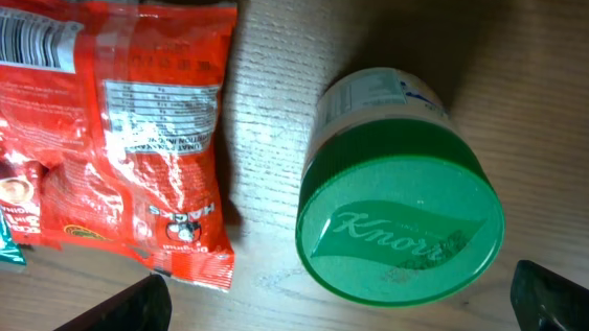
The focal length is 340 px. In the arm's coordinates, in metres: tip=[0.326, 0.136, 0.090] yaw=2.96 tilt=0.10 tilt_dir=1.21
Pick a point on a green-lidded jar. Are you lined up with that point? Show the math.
Green-lidded jar: at (401, 226)
Going straight down, the gripper lands at: (332, 257)
Gap right in the picture ~ 0.021 m
Gap up in the picture ~ 0.013 m
Picture right, in the arm's axes = (cos(yaw), sin(yaw)) = (cos(2.96), sin(2.96)) = (-0.984, 0.181)
Picture up, in the arm's axes = (-sin(yaw), cos(yaw)) = (-0.181, -0.984)
Move = gap right * picture right + gap up * picture up = 0.021 * (-0.984, 0.181) + 0.013 * (-0.181, -0.984) = (-0.023, -0.009) m
New position = tip + move = (0.326, 0.136) + (-0.023, -0.009) = (0.303, 0.127) m
Length of the move = sqrt((-0.023)**2 + (-0.009)**2) = 0.025 m
Lined up (within 0.02 m)? 0.025 >= 0.02, so no
